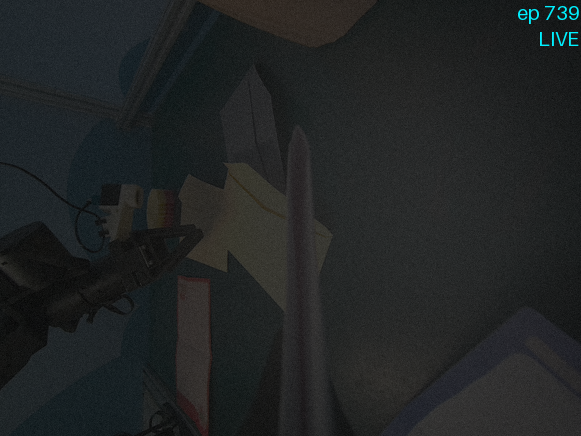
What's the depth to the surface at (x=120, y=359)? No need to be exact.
The surface at (x=120, y=359) sits about 0.70 m away.
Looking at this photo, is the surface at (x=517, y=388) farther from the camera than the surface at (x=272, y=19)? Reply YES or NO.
NO.
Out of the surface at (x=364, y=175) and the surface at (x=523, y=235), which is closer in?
The surface at (x=523, y=235), it seems.
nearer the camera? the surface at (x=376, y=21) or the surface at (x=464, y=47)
The nearer one is the surface at (x=464, y=47).
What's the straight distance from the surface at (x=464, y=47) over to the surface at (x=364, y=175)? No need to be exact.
Roughly 0.11 m.
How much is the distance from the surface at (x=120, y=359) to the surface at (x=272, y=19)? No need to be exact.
About 0.87 m apart.
